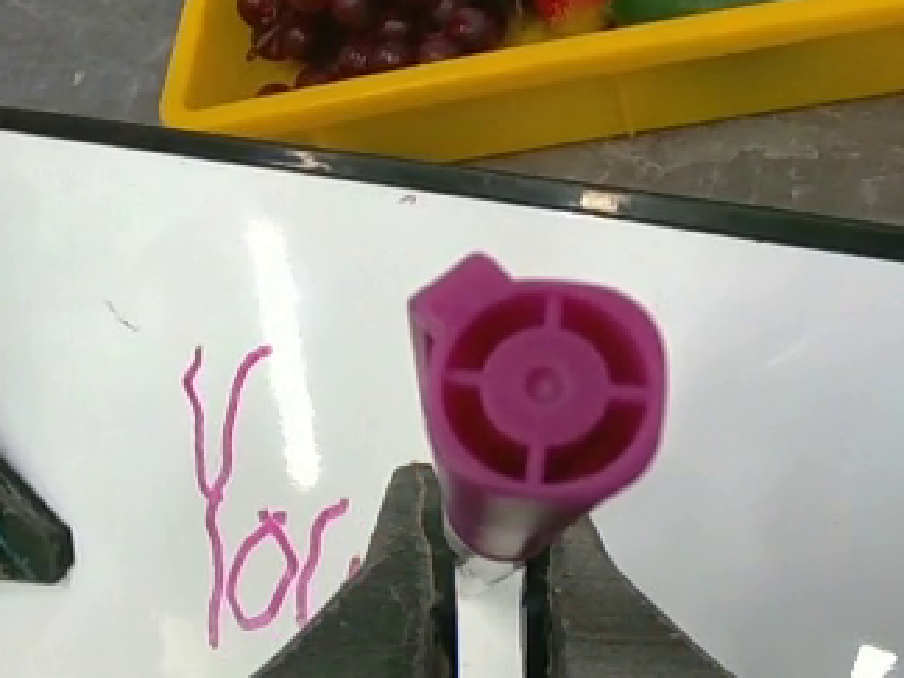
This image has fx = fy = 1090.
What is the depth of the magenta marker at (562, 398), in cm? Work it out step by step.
True size: about 1.5 cm
Edge pixels: (424, 418), (664, 384)
Apparent size = sqrt((664 - 424)^2 + (418 - 384)^2) = 242 px
Distance = focal length * true size / apparent size = 1090 * 1.5 / 242 = 6.8 cm
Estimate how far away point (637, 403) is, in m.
0.06
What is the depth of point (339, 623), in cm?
9.9
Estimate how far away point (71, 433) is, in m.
0.26
